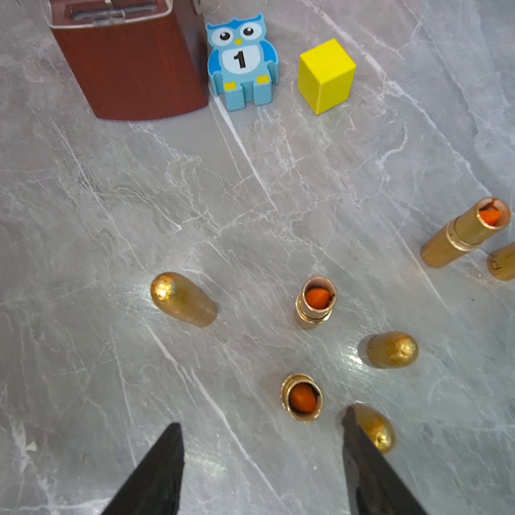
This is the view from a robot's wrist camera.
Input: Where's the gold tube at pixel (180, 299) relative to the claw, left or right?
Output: Left
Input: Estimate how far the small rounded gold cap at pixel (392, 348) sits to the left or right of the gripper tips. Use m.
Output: 0.065 m right
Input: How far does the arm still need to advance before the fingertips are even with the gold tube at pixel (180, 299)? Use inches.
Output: Around 2.1 in
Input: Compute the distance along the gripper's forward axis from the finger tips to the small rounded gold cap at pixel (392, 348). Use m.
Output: Around 0.061 m
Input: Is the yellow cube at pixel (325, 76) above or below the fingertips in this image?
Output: Above
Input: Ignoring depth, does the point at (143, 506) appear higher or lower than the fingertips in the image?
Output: Lower
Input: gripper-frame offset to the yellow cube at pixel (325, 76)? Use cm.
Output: 4.1 cm right; 10.3 cm up; 18.2 cm forward
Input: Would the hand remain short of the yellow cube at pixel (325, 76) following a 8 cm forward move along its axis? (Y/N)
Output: Y
